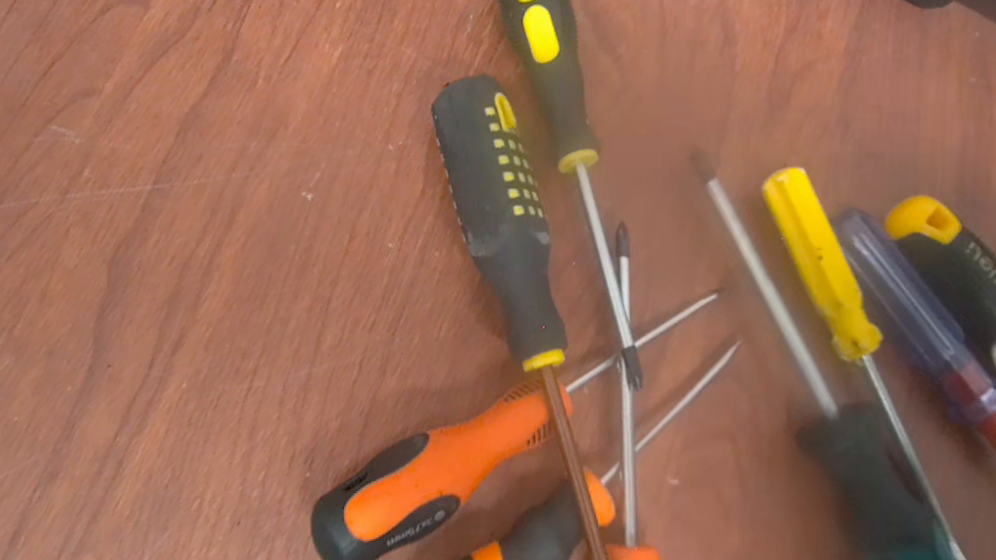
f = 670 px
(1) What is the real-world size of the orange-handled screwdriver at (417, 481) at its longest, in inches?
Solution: 3.0 inches
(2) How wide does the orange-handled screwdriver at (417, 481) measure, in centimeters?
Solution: 2.4 centimeters
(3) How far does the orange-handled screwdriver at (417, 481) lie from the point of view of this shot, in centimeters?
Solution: 19.0 centimeters
